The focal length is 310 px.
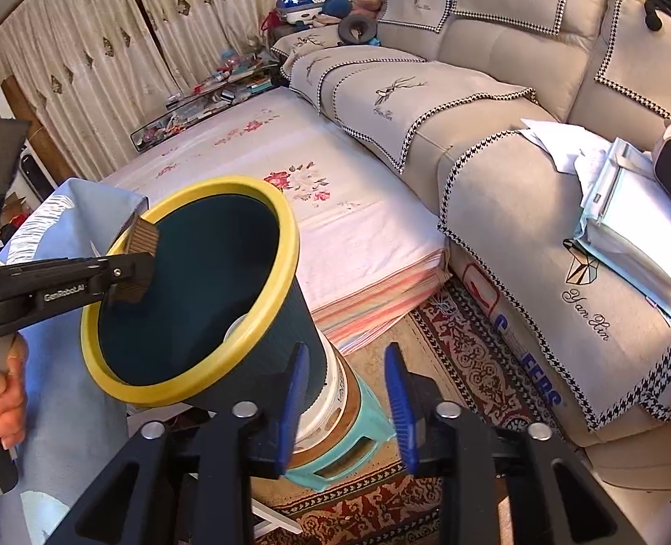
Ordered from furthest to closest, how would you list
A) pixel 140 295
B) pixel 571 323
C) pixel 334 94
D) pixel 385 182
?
1. pixel 334 94
2. pixel 385 182
3. pixel 571 323
4. pixel 140 295

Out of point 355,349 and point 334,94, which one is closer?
point 355,349

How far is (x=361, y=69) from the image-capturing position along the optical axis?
1.068 metres

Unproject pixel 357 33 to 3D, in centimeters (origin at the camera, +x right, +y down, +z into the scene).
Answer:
(12.2, -151.1, 149.2)

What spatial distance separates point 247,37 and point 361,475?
2.976 m

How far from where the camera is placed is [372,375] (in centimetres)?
81.6

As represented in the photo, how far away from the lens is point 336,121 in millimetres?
1218

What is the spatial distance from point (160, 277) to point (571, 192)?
67.4 centimetres

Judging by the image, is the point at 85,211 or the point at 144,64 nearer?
the point at 85,211

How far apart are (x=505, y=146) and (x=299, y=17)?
1.831 m

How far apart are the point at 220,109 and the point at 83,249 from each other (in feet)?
7.074

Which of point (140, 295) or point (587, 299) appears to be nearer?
point (140, 295)

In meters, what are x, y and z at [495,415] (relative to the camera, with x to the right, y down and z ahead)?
(0.421, 0.379, 0.664)

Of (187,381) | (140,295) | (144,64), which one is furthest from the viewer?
(144,64)

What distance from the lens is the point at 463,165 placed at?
0.602 meters

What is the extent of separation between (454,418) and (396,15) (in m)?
1.952

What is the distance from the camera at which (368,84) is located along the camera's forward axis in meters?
0.941

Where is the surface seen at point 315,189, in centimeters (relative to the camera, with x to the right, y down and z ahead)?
(-7.2, -29.5, 105.8)

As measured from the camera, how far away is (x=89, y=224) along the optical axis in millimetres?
347

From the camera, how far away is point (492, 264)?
59.0 cm

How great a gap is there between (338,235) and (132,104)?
2.492 metres

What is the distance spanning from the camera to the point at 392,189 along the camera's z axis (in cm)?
96.6

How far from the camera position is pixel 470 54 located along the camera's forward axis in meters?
0.944
